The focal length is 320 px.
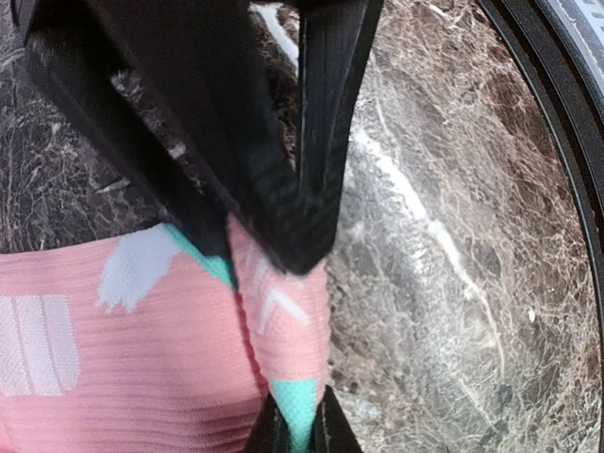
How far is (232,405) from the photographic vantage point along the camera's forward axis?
88 mm

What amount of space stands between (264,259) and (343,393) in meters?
0.06

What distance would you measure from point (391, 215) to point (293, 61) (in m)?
0.07

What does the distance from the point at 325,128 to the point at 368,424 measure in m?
0.10

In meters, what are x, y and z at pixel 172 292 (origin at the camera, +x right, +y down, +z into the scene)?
(-0.037, 0.020, 0.093)

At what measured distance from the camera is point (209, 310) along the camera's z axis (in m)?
0.09

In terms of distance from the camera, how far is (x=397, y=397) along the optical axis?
0.10 m

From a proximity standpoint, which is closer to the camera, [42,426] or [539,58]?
[42,426]

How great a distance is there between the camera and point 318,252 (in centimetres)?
7.5

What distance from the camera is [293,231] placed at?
62 mm

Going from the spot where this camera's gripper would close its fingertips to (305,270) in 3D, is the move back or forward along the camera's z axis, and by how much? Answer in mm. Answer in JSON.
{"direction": "back", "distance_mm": 20}

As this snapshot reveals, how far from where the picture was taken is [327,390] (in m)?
0.09

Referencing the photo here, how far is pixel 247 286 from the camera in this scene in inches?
3.15

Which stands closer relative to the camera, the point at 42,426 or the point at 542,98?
the point at 42,426

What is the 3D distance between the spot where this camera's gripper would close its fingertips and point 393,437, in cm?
3.9

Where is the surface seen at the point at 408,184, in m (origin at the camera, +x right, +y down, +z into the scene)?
(0.038, -0.015, 0.104)

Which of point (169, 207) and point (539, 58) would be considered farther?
point (539, 58)

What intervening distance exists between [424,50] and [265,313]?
0.11 m

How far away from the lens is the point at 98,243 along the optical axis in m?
0.10

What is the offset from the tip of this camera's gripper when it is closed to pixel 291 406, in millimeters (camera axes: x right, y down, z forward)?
(-3, -11, -23)

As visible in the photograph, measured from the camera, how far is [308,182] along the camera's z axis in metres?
0.07

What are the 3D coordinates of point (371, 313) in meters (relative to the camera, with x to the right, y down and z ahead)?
(0.025, 0.028, 0.100)

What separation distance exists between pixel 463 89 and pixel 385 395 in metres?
0.12

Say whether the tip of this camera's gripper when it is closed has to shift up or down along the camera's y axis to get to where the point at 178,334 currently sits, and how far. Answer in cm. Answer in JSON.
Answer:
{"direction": "up", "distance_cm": 2.1}

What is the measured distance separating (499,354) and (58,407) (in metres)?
0.17
